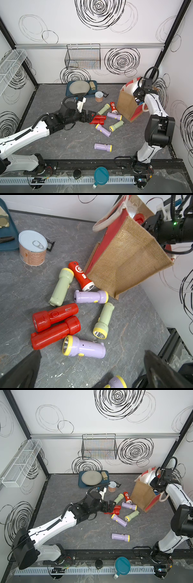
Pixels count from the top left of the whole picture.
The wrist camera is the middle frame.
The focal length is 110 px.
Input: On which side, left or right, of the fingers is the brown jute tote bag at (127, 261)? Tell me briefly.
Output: Right, judging by the image.
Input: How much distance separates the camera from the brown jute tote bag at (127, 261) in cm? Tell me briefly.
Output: Approximately 35.4 centimeters.
